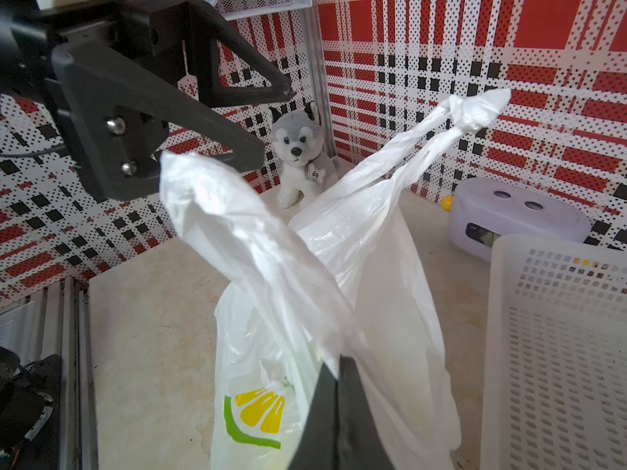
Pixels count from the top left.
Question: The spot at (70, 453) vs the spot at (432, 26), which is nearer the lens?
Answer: The spot at (70, 453)

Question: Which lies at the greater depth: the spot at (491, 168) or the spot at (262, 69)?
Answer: The spot at (491, 168)

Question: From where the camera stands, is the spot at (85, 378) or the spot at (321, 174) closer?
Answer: The spot at (85, 378)

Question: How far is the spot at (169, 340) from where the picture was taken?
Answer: Around 47.8 centimeters

